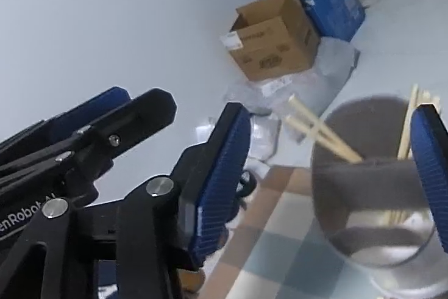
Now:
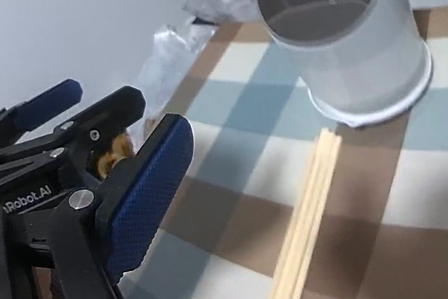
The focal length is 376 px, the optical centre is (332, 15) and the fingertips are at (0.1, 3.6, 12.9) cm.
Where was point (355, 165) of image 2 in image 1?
out of view
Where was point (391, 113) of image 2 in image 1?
[438, 291]
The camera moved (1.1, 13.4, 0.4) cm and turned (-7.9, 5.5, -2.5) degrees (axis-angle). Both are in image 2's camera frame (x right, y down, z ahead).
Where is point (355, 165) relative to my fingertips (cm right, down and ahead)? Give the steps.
Match in image 1: out of view, so can't triangulate
Estimated depth ≈ 28.2 cm
Right of the camera ≈ 1.8 cm
Down from the camera ≈ 11.9 cm
Offset = (right, down, depth) - fingertips = (1.8, 11.9, 28.2) - (0.1, 3.6, 12.9) = (1.7, 8.3, 15.3) cm
Is that point where the fingertips would close? no
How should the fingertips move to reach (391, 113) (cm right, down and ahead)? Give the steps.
Match in image 1: (438, 291)
Lens distortion: too large to triangulate
Estimated depth ≈ 29.3 cm
Right of the camera ≈ 4.8 cm
Down from the camera ≈ 7.9 cm
Offset = (right, down, depth) - fingertips = (4.8, 7.9, 29.3) - (0.1, 3.6, 12.9) = (4.7, 4.3, 16.4) cm
Is that point where the fingertips would close? no
